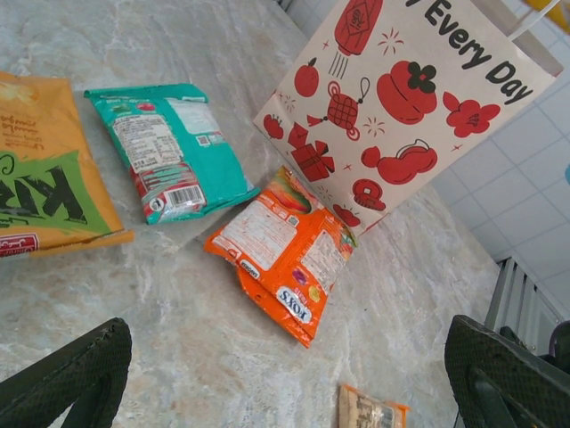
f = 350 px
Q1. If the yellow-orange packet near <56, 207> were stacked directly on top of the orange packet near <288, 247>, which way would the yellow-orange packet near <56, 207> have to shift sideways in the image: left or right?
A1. right

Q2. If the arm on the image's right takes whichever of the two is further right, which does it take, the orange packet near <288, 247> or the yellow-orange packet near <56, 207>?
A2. the orange packet

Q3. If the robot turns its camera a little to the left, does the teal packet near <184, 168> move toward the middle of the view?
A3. yes

